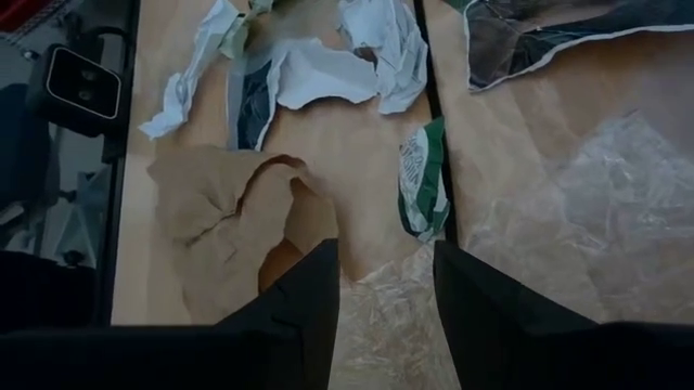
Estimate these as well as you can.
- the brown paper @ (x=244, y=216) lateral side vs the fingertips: left
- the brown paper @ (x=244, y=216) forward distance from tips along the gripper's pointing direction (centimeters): 6
